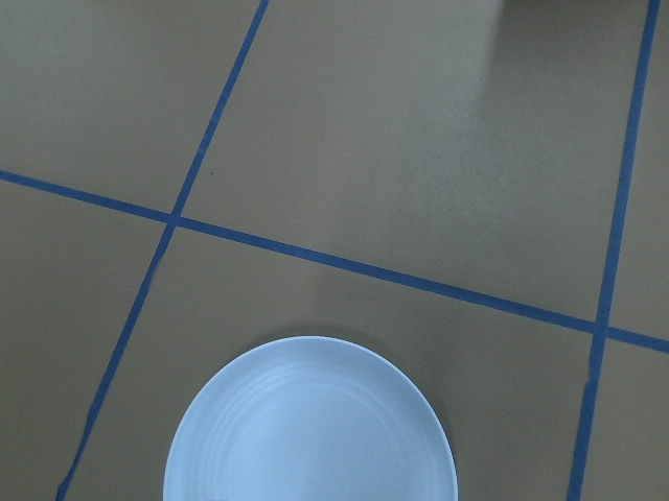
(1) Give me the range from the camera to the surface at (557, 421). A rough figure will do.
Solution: 15 inches
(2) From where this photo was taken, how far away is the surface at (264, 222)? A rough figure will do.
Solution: 19 inches
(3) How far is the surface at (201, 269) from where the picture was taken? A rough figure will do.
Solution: 18 inches
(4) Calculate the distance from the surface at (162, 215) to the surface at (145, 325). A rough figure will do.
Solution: 4 inches
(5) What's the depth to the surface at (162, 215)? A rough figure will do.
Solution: 19 inches
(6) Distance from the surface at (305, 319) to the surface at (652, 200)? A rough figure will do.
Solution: 13 inches
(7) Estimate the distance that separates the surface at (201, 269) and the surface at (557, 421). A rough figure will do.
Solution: 13 inches
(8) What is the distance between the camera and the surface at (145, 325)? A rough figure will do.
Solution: 18 inches
